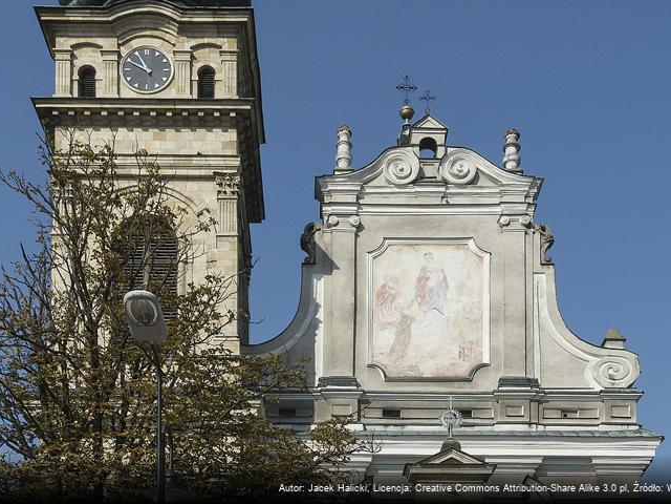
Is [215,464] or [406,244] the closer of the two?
[215,464]

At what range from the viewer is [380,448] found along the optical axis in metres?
31.0

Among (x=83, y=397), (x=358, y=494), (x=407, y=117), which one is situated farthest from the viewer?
(x=407, y=117)

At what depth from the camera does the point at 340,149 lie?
37.0 m

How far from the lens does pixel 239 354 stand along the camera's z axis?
34450mm

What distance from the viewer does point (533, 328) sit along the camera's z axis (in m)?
35.8

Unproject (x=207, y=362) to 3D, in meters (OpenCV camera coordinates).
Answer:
(-2.09, 1.80, 27.97)

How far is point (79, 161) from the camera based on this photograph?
32016 millimetres

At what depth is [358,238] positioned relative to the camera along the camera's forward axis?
36404 millimetres

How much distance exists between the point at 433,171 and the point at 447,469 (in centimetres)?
715

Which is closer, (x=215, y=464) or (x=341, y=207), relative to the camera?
(x=215, y=464)

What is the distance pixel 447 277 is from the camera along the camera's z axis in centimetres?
3620

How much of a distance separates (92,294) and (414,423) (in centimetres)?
957

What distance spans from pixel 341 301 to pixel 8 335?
1041cm

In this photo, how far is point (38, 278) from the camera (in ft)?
91.5

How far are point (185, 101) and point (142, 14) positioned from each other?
2.36 m

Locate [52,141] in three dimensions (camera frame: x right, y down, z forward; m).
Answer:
(-5.91, -2.31, 36.04)

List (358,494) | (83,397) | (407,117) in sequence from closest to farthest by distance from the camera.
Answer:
(83,397)
(358,494)
(407,117)

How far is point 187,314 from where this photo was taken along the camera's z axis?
28.1 m

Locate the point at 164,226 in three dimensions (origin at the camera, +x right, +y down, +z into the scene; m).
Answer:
(-2.97, -0.44, 29.83)

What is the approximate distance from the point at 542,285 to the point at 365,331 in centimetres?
387

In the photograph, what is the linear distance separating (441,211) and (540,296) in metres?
2.75

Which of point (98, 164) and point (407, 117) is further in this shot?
point (407, 117)
